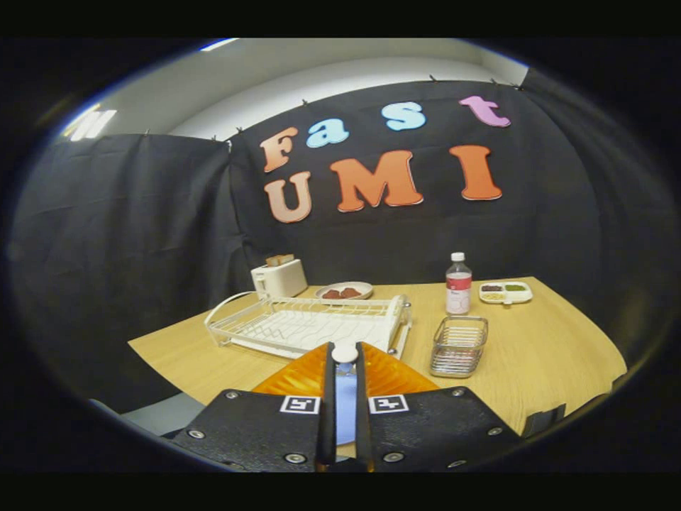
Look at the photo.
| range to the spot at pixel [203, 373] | 357 mm. |
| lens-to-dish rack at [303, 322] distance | 588 mm. |
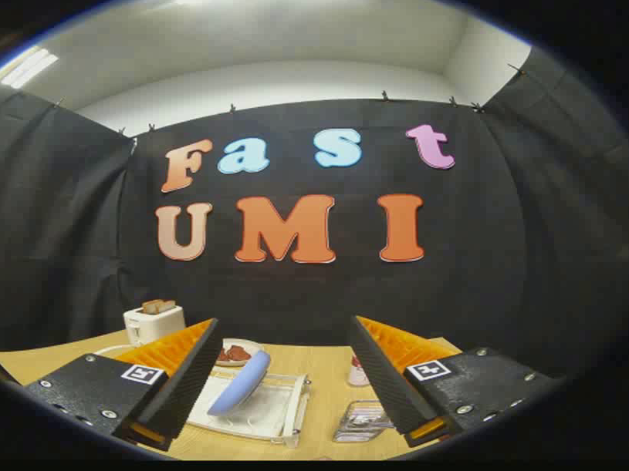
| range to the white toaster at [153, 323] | 538 mm. |
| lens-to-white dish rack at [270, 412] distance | 368 mm. |
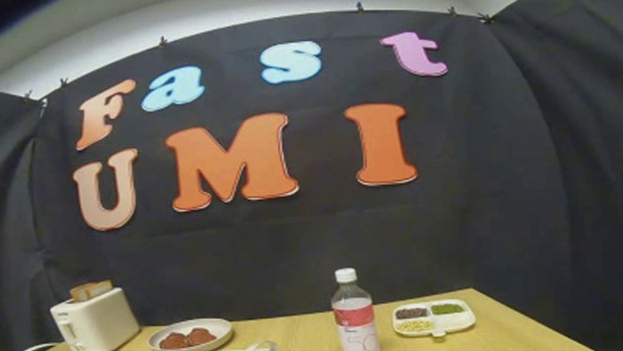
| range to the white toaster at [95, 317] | 523 mm. |
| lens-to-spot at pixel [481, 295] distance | 637 mm. |
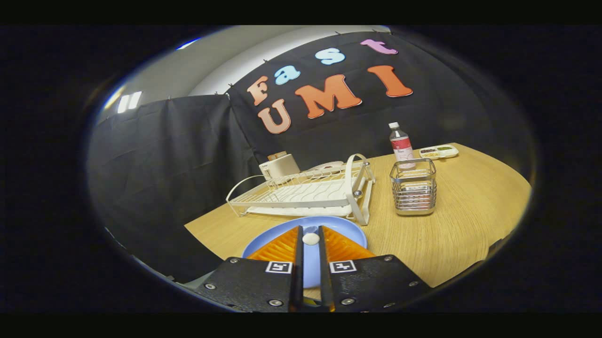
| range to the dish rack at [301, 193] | 544 mm. |
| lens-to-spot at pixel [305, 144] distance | 925 mm. |
